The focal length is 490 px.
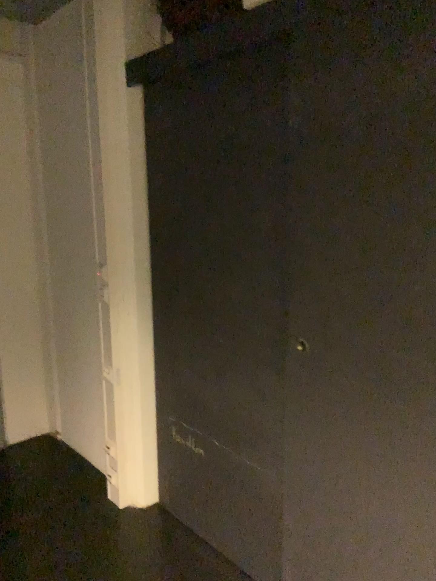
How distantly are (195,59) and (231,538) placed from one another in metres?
1.93

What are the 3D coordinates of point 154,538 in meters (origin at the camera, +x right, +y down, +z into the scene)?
(-0.29, 1.17, 2.24)

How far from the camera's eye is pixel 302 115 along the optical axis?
4.84 ft

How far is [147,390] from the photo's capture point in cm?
237

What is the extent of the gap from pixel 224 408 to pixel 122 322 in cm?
67

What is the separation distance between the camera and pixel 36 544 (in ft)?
7.25

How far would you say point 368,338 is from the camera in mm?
1386

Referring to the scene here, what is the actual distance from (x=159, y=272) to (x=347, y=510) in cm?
124

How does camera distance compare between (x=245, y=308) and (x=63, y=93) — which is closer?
(x=245, y=308)

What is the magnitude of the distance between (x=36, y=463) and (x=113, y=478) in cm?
72

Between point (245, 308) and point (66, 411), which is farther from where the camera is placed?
point (66, 411)

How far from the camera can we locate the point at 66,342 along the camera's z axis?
2.99 m

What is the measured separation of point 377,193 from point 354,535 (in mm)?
1038

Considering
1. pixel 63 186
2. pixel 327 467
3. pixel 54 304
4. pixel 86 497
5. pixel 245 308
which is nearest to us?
pixel 327 467

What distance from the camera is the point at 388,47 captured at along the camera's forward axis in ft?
4.06

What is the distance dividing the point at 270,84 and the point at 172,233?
0.78 meters

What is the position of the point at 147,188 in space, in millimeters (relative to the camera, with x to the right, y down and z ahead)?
(-316, -436, 2217)

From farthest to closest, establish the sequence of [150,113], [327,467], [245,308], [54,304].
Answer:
[54,304], [150,113], [245,308], [327,467]

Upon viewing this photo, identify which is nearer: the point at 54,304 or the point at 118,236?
the point at 118,236

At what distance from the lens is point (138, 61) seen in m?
2.02

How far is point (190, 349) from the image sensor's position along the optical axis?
6.93ft

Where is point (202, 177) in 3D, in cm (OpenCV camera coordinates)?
(-6, -42, 192)

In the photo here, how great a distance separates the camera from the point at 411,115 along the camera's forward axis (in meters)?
1.21
